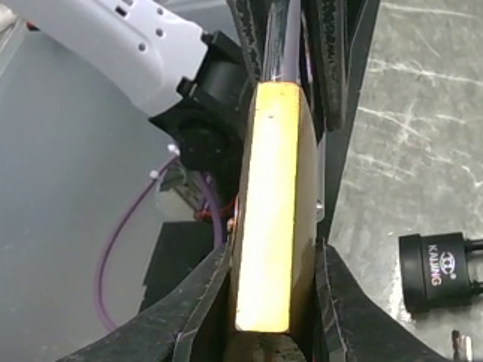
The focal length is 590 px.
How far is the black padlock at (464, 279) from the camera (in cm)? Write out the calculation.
Real size ~ 5.3 cm
Edge pixels: (460, 231), (467, 306)
Size in the image = sqrt((467 - 460)**2 + (306 - 231)**2) = 75 px
Distance from the camera = focal length * real size / size in the image = 590 * 5.3 / 75 = 41.7 cm
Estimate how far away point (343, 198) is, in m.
0.514
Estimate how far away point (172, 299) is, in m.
0.103
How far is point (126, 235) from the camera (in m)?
0.574
